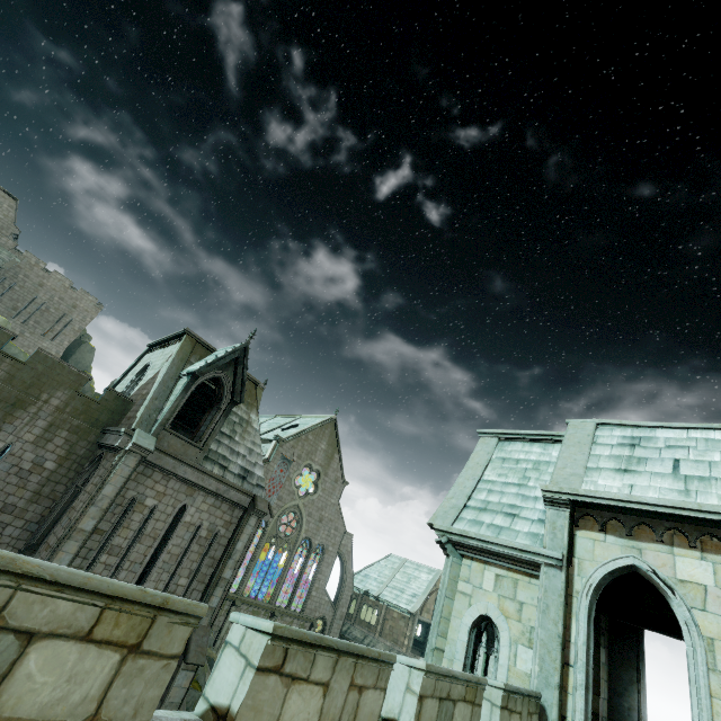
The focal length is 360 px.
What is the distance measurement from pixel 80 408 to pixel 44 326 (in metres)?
37.1

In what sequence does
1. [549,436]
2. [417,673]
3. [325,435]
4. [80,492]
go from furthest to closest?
1. [325,435]
2. [80,492]
3. [549,436]
4. [417,673]

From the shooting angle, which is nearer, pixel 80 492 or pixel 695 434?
pixel 695 434

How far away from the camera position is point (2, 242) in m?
41.5

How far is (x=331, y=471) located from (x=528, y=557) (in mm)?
35917

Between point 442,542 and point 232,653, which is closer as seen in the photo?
point 232,653

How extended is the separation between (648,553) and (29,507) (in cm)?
2172

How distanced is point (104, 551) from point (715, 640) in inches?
726

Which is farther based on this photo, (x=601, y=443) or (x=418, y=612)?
(x=418, y=612)

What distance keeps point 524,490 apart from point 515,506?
2.34ft

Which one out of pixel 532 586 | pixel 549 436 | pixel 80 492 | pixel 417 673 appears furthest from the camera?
pixel 80 492

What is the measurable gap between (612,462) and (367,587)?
50.5 m

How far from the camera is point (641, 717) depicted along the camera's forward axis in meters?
11.1

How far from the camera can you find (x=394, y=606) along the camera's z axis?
46281mm

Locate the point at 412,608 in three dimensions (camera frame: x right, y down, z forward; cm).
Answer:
(649, 3079, 4469)

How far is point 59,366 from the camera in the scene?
16.4 meters

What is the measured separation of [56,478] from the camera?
15914 mm

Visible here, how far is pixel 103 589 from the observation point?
2.40 m

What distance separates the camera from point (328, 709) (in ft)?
11.8

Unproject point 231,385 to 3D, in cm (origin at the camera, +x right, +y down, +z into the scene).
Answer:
(-664, 131, 1856)

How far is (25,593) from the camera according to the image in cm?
213

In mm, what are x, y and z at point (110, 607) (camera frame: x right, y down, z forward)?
(-1675, 1660, 2420)

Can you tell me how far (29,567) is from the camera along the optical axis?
2160 millimetres
